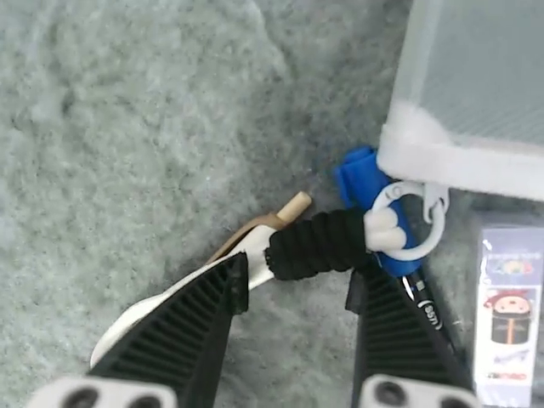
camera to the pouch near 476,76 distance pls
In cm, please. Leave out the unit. 10.8
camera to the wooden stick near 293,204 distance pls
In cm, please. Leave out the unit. 13.2
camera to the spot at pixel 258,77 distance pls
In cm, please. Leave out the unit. 12.6
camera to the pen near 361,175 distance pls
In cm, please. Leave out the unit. 12.0
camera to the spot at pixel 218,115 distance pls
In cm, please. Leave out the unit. 13.4
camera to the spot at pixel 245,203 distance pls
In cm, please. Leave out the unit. 14.0
